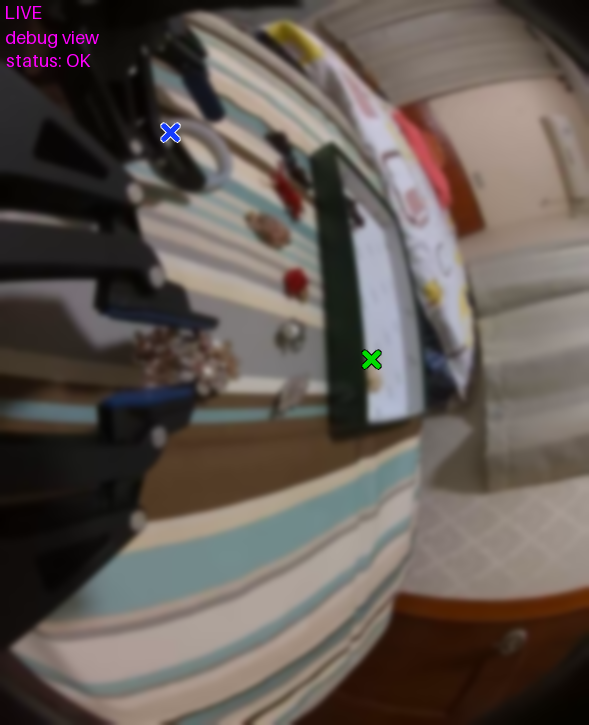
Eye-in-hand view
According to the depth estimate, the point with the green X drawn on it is 28.8 cm from the camera.
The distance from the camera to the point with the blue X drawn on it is 9.6 cm.
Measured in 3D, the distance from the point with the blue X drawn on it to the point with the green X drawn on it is 27.1 cm.
